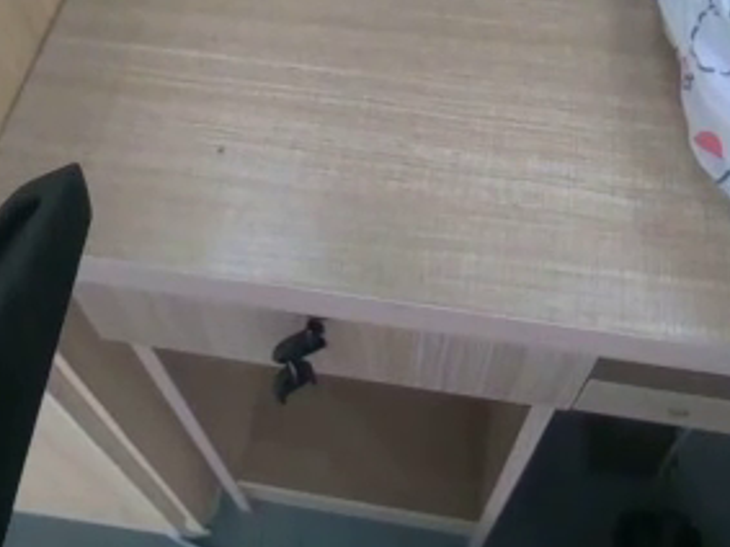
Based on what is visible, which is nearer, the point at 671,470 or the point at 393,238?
the point at 393,238

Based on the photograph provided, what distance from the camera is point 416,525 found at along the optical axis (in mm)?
902

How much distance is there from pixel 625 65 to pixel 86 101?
0.254 metres

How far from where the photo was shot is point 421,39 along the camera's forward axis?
40.5cm

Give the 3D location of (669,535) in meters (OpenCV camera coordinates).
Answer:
(0.315, 0.273, 0.908)

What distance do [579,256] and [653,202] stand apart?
4.4 cm

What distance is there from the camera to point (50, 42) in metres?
0.399

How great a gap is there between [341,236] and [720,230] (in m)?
0.159

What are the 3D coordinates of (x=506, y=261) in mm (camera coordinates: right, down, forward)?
(57, -5, 348)

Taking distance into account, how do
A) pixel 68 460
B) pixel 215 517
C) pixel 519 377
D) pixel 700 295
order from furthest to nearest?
pixel 215 517
pixel 68 460
pixel 519 377
pixel 700 295

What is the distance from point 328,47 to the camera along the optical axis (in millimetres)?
401

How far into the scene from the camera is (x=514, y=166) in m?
0.370

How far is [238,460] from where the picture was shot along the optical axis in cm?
82.3

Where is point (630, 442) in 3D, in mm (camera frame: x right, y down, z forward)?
(292, 187, 959)

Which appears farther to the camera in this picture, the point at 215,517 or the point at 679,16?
the point at 215,517

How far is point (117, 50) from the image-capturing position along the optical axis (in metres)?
0.398

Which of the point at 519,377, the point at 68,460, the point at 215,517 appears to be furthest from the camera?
the point at 215,517

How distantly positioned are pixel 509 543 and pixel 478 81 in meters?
0.641

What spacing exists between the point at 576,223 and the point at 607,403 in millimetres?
130

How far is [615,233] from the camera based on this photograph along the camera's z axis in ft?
1.166

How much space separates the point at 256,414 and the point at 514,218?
55.8 centimetres

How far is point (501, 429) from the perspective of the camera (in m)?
0.685
